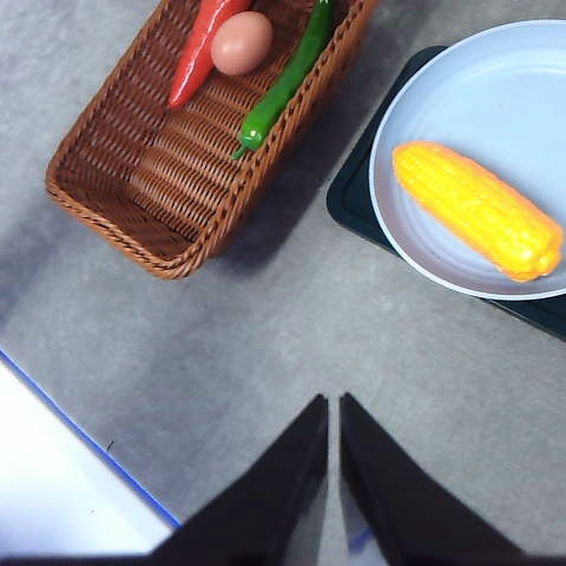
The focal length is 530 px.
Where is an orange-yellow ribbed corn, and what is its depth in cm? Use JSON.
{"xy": [480, 206], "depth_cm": 32.9}
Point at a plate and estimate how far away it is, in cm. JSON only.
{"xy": [559, 105], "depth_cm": 37.3}
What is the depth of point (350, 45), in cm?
40.1
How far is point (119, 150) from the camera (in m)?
0.485
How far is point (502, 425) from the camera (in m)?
0.332
